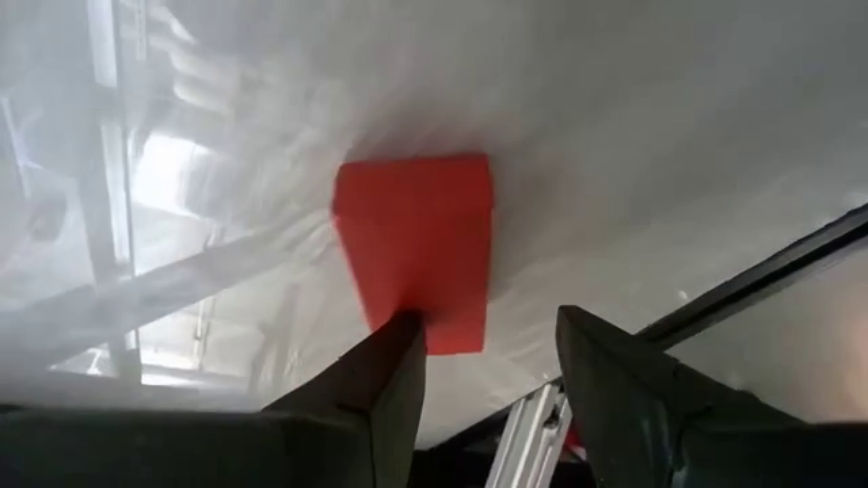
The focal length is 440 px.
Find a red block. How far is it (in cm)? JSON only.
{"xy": [411, 205], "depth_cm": 8.1}
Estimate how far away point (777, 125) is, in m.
0.091
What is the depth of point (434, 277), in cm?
9.3
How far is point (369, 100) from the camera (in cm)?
8.4
